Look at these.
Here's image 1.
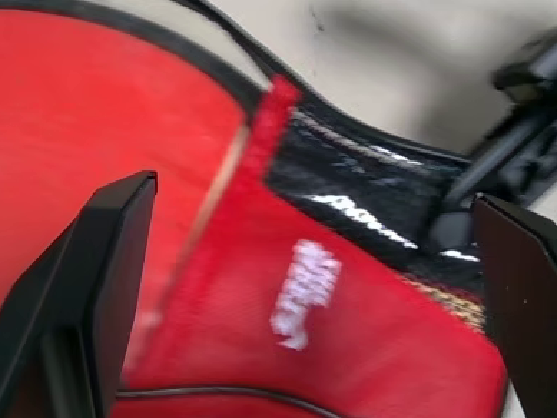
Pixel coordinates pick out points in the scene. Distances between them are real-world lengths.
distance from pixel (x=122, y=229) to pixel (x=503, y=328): 7.5 cm
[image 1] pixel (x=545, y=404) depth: 9.5 cm
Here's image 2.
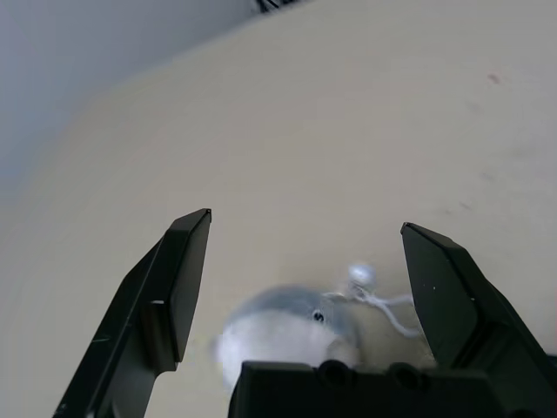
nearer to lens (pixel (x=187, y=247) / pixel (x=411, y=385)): pixel (x=411, y=385)
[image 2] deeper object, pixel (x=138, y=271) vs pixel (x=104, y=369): pixel (x=138, y=271)
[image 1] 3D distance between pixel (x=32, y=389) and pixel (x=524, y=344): 8.2 cm
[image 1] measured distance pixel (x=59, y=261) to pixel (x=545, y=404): 8.2 cm
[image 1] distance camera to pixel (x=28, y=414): 7.3 cm
